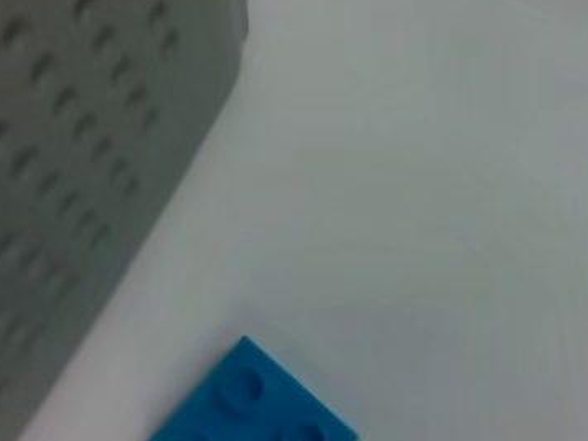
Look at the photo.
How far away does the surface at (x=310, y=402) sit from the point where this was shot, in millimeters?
It's roughly 198 millimeters from the lens.
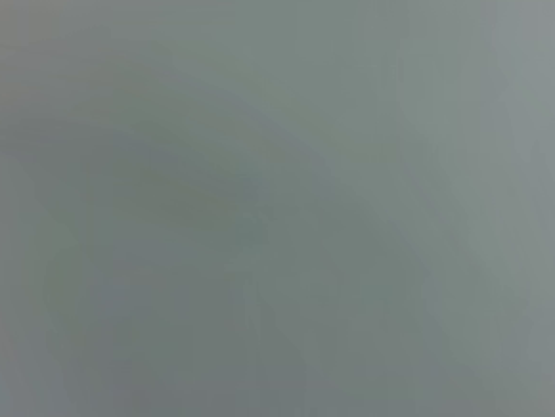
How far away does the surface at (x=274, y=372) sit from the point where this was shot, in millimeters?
It's roughly 197 millimeters from the lens.
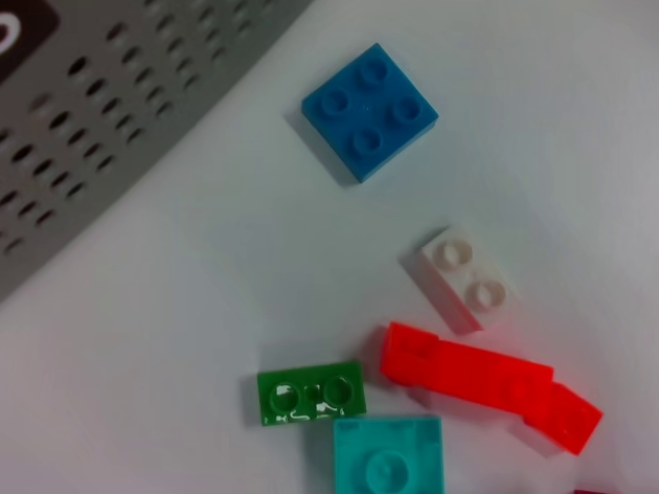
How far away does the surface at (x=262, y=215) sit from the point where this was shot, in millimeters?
It's roughly 203 millimeters from the lens.
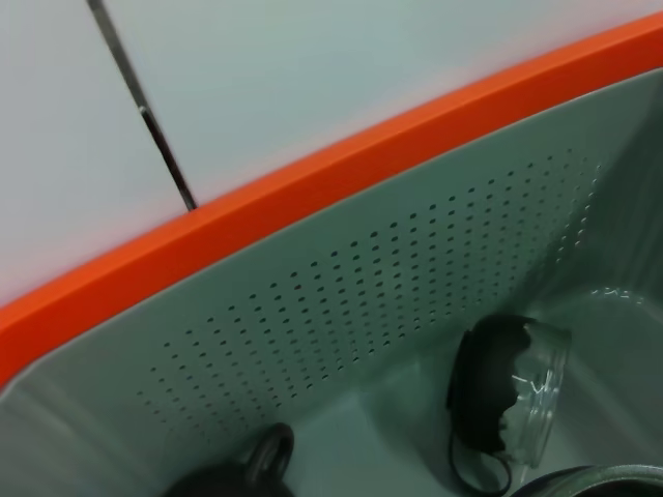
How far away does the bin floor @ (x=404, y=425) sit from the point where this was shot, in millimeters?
It's roughly 361 millimeters from the lens.
